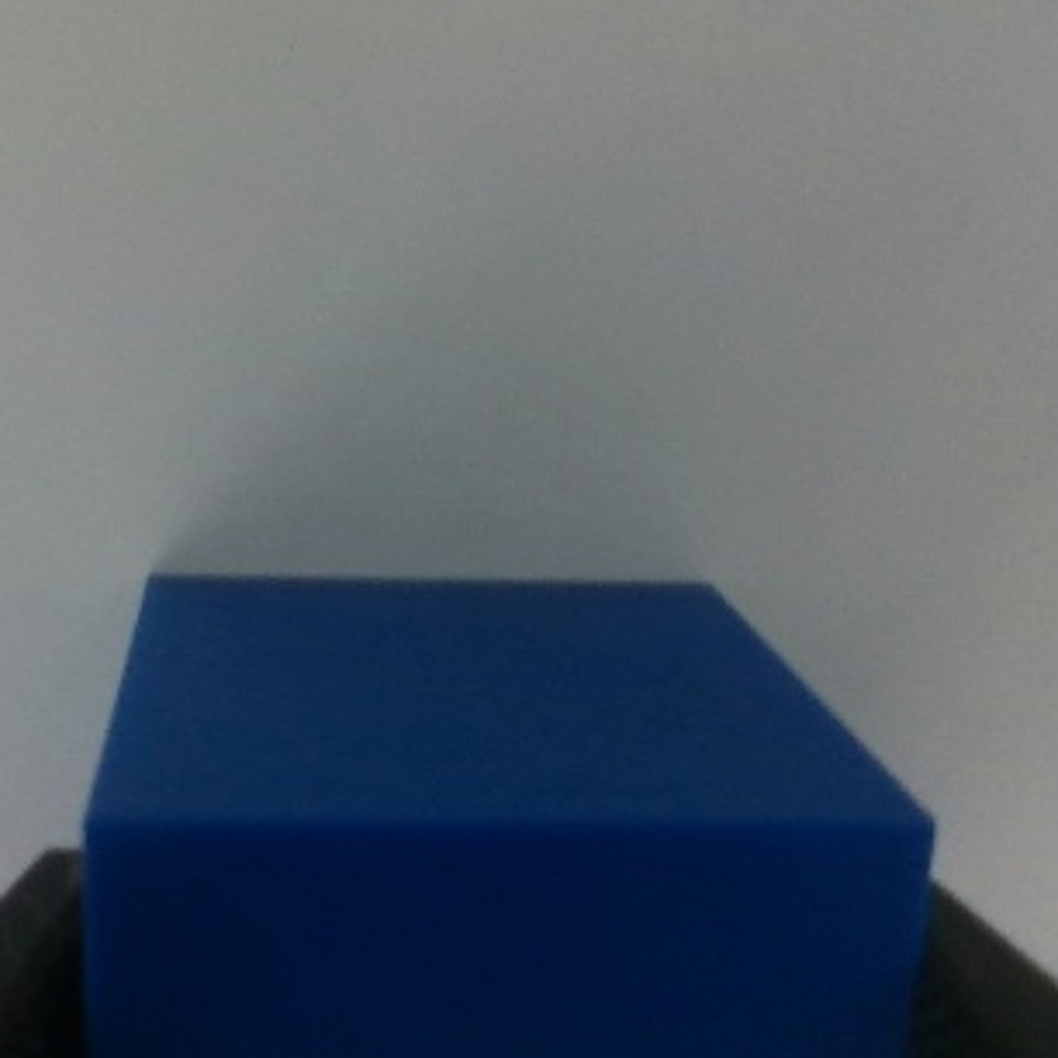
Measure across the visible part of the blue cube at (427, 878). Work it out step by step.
Actual size ≈ 5.4 cm
Opposite edges: (88, 878), (928, 878)
Apparent size = 928 - 88 = 840 px
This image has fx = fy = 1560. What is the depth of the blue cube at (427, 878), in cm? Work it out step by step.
Depth = focal length · actual size / apparent size = 1560 · 5.4 / 840 = 10.0 cm
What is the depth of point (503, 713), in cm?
11.8
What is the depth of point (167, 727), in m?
0.113
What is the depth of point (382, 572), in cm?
15.1
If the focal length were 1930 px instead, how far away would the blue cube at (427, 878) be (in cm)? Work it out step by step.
Depth = focal length · actual size / apparent size = 1930 · 5.4 / 840 = 12.4 cm
